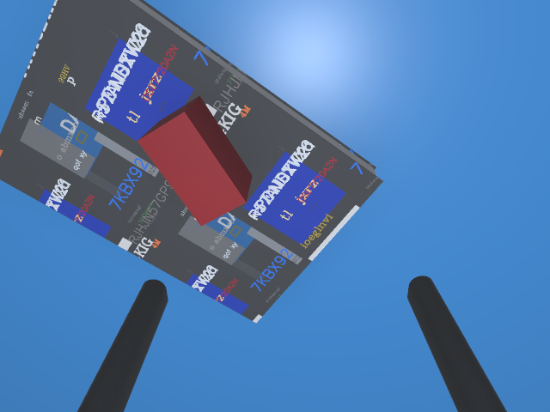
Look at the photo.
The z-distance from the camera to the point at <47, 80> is 250 mm.
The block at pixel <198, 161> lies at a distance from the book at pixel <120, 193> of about 84 mm.
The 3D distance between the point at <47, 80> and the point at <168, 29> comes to 81 mm.
